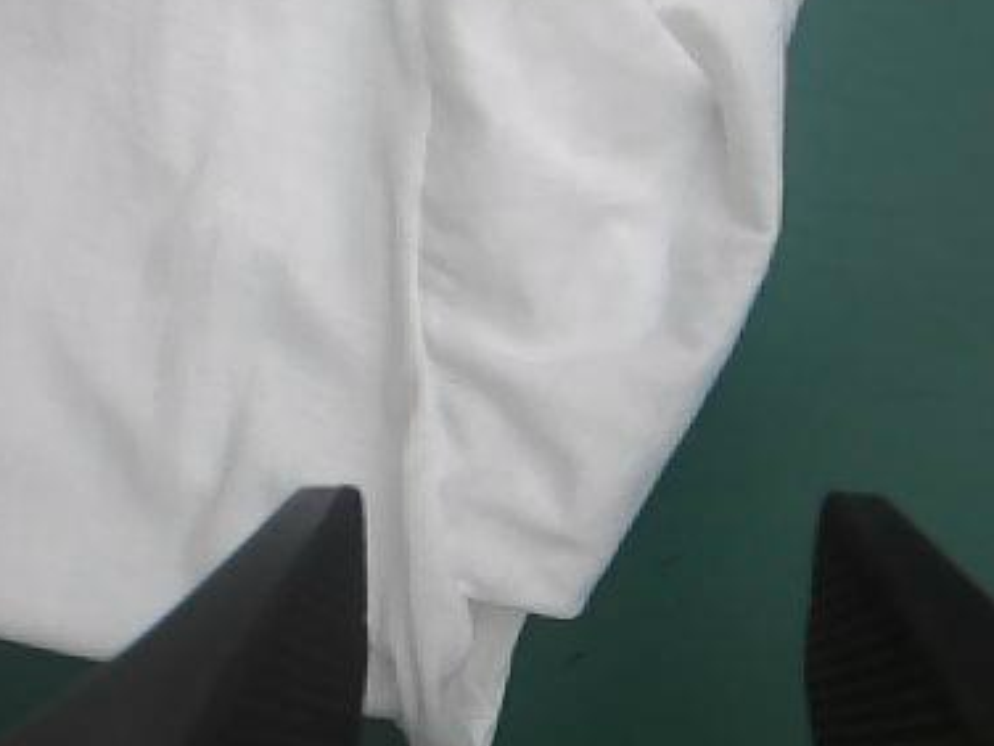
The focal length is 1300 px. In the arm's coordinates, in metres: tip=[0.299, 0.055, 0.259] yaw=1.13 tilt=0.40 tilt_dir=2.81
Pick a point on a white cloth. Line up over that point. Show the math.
White cloth: at (255, 62)
Spot straight below the gripper: (608, 419)
Error right in the picture ≈ -0.085 m
Error up in the picture ≈ 0.078 m
Picture right, in the arm's axes = (cos(yaw), sin(yaw)) = (cos(1.13), sin(1.13)) = (0.427, 0.904)
Picture up, in the arm's axes = (-sin(yaw), cos(yaw)) = (-0.904, 0.427)
Move = error right · picture right + error up · picture up = -0.085 · (0.427, 0.904) + 0.078 · (-0.904, 0.427) = (-0.107, -0.044) m
Goal = tip + move = (0.299, 0.055) + (-0.107, -0.044) = (0.192, 0.011) m
Length of the move = √((-0.107)² + (-0.044)²) = 0.116 m
Already lined up (within 0.02 m)? 0.116 ≥ 0.02, so no
